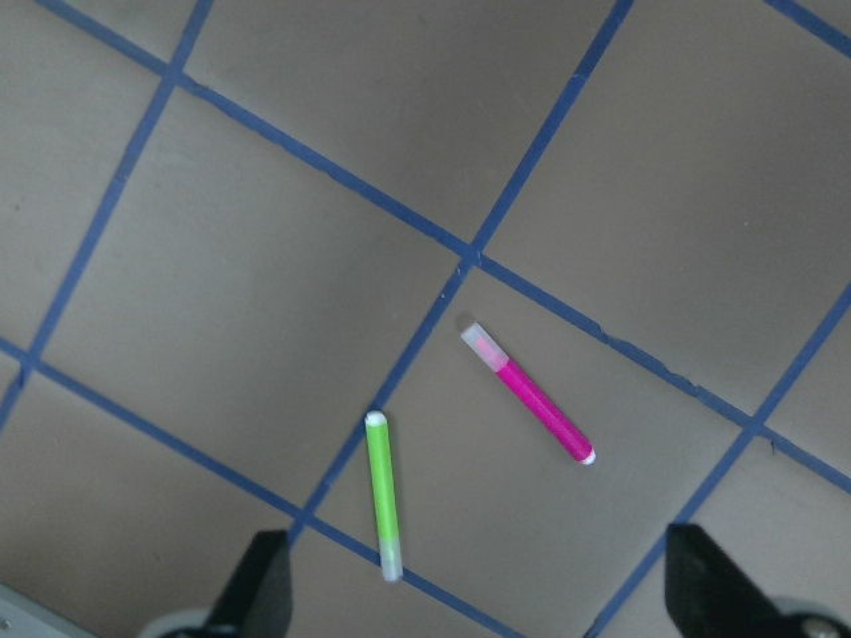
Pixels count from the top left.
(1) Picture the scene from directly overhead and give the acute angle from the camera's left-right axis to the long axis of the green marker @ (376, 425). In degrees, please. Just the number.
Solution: 85
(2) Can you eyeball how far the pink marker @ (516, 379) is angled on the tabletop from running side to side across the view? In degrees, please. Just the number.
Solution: 47
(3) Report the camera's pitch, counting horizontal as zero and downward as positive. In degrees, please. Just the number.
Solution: 79
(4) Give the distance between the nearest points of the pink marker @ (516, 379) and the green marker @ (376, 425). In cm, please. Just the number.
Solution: 8.0
